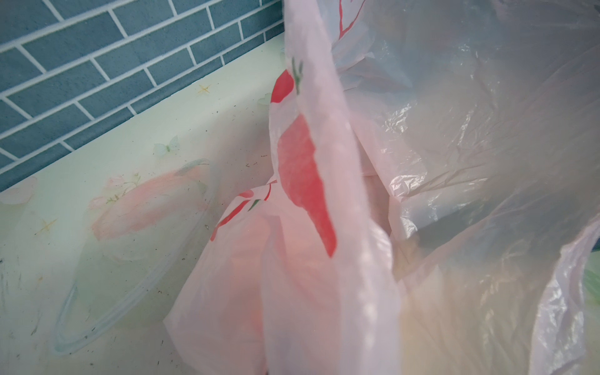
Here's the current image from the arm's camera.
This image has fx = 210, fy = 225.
How far is point x=128, y=233 from where the picture was taken in cm? Tell me briefly.
Somewhere near 28.7 centimetres.

How far into the scene is point x=114, y=167, counting from the camera in cm? Tell me briefly.
33.9 centimetres.

Estimate the distance between the camera and point x=123, y=143. Measure in cm. Tell me briefly.
Close to 36.1 centimetres.

Tell me how much more distant point x=251, y=14 is than point x=100, y=70. Measure in cm. Tell me briefly.
Around 11.8 centimetres, I think.

Is point x=210, y=157 at less than 85 centimetres from the camera? Write 1 for yes and 0 for no.
1

Estimate the distance that separates point x=114, y=167 and point x=128, y=233. Measure in cm. Answer in a sentence.
It's about 12.3 centimetres.

How much is the distance from point x=100, y=70 to point x=241, y=139 in cm? Tell me briefly.
Somewhere around 25.5 centimetres.

What distance separates point x=210, y=157 from point x=123, y=143 in cm? Tell me briefly.
Roughly 16.2 centimetres in a straight line.

